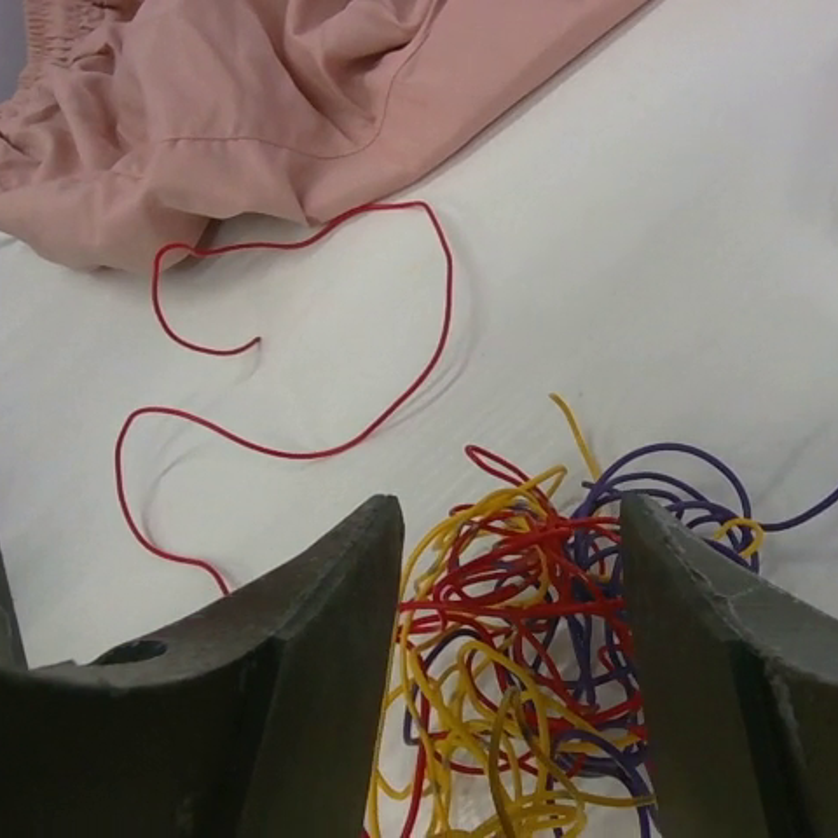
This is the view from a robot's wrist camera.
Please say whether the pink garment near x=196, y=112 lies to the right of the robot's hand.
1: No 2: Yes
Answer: 1
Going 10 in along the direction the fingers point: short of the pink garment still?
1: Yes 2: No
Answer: 2
